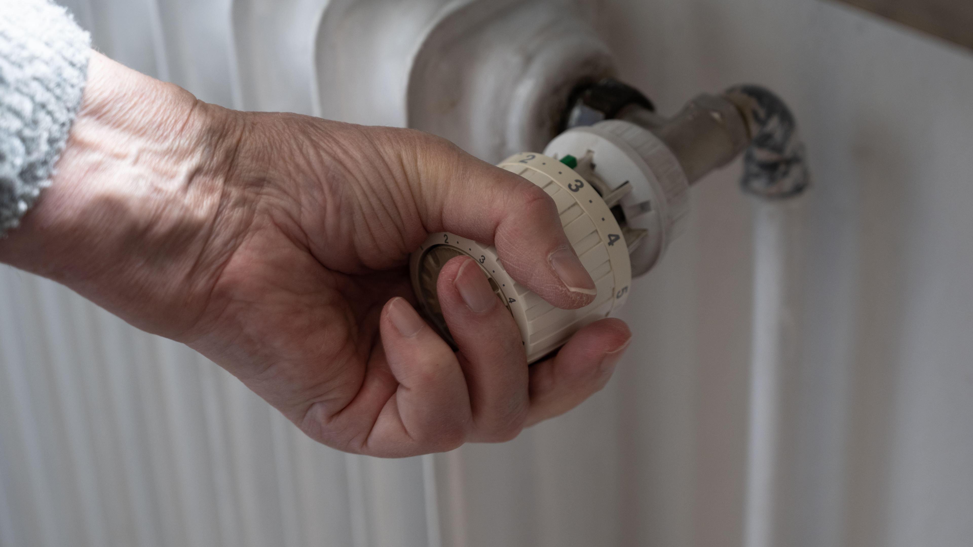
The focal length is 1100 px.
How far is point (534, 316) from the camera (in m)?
0.316
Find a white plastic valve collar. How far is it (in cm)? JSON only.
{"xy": [643, 176], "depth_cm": 33.1}
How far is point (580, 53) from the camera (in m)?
0.387
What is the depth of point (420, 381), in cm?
32.8
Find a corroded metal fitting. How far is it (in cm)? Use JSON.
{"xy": [602, 102], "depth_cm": 38.0}
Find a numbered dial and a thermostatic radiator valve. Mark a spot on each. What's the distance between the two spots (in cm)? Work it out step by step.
Numbered dial: pixel (519, 298), depth: about 31.4 cm
Thermostatic radiator valve: pixel (620, 202), depth: about 33.9 cm
Offset in the image plane: about 4.3 cm
Depth offset = 33.9 - 31.4 = 2.5 cm
Straight-line distance = sqrt(offset in the image plane^2 + depth offset^2) = sqrt(4.3^2 + 2.5^2) = 5.0 cm
